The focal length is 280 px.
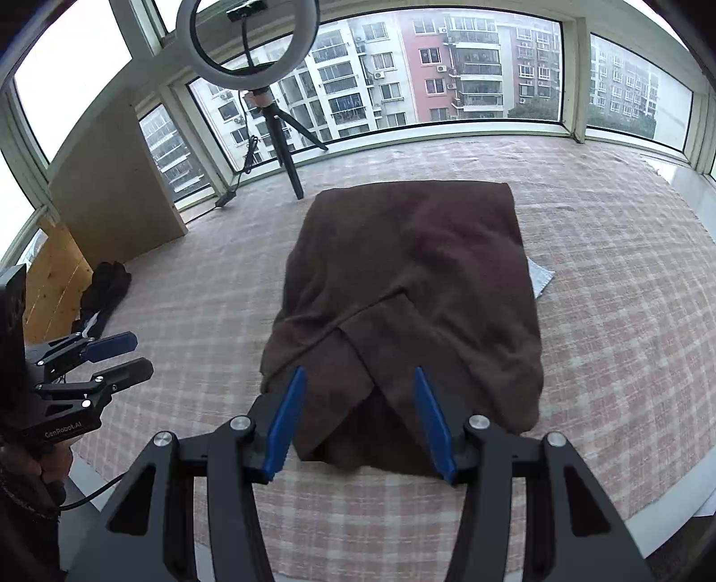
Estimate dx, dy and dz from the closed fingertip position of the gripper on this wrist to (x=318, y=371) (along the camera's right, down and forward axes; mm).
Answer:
(-32, 20, 82)

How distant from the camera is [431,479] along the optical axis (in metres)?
0.175

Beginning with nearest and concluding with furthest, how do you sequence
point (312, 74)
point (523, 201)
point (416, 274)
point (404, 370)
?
point (404, 370)
point (416, 274)
point (523, 201)
point (312, 74)

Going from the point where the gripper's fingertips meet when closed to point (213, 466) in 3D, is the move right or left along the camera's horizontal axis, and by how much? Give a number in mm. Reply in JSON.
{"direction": "left", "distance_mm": 39}

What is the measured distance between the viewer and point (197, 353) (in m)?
0.326

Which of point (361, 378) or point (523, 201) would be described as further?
point (523, 201)

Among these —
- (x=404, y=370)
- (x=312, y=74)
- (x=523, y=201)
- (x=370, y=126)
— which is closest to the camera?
(x=404, y=370)

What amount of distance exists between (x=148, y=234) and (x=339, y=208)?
548 mm

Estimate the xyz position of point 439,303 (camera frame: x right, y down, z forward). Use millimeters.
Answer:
(65, 2, 214)

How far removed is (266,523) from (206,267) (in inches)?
15.91

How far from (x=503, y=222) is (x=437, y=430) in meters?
0.229

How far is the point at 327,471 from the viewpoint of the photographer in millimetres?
197

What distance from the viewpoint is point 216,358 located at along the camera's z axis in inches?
12.33

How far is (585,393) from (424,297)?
0.192m

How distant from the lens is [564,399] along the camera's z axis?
19.2 centimetres

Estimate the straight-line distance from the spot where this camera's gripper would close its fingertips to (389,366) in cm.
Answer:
7.3

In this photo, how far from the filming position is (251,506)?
4.8 centimetres

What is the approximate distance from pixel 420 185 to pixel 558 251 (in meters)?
0.195

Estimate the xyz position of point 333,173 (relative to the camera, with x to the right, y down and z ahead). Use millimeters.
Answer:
(-47, -244, 492)

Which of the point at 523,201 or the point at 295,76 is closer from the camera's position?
the point at 523,201

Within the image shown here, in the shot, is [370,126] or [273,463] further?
[370,126]

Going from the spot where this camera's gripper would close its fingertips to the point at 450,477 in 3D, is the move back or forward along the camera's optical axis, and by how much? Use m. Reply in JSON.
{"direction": "back", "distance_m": 0.068}

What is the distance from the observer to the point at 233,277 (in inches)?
15.45

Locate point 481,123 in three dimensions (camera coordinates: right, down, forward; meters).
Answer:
(0.274, -0.390, 0.474)

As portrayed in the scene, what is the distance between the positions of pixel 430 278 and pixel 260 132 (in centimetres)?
55.3

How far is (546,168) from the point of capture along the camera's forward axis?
14.60 inches

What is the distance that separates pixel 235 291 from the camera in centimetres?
37.2
